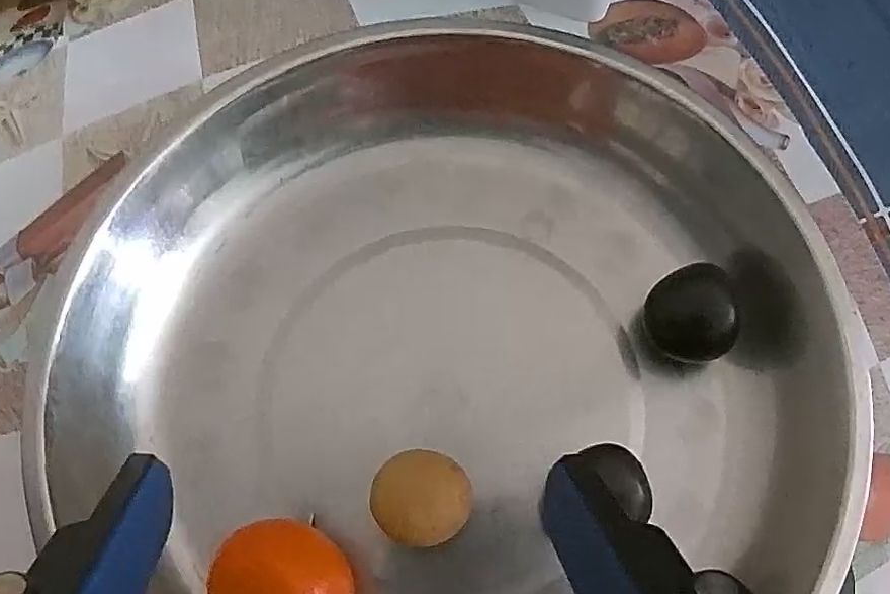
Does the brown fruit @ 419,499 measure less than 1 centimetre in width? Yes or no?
no
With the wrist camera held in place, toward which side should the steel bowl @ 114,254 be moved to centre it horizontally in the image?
right
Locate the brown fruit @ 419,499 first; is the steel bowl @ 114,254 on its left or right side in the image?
left
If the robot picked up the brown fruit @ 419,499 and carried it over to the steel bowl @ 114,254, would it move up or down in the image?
up
